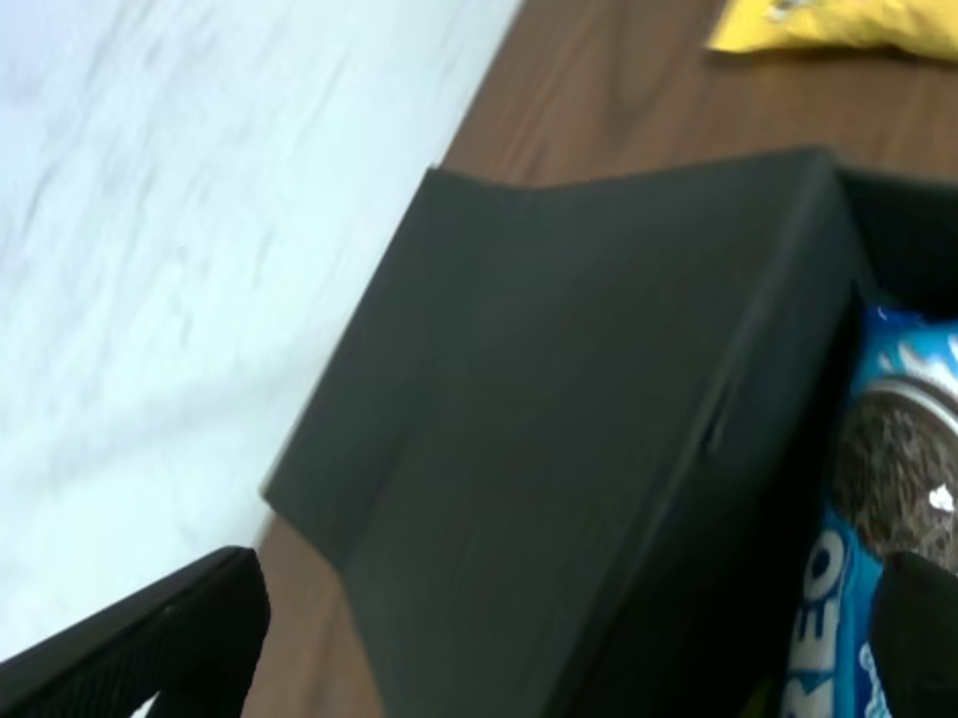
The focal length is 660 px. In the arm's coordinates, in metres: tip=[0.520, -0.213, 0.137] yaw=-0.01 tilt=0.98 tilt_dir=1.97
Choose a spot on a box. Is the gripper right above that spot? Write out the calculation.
Box: pixel (546, 481)
Going straight down, the gripper lands at: (773, 614)
Offset right in the picture ≈ -0.052 m
Offset up in the picture ≈ 0.036 m
Picture right, in the arm's axes = (cos(yaw), sin(yaw)) = (cos(-0.01), sin(-0.01)) = (1.000, -0.010)
Picture up, in the arm's axes = (-sin(yaw), cos(yaw)) = (0.010, 1.000)
Move = offset right × picture right + offset up × picture up = -0.052 × (1.000, -0.010) + 0.036 × (0.010, 1.000) = (-0.052, 0.037) m
Target = tip + move = (0.520, -0.213) + (-0.052, 0.037) = (0.468, -0.176) m
Distance to move = √((-0.052)² + 0.037²) = 0.064 m
Lined up (within 0.02 m)? 0.064 ≥ 0.02, so no
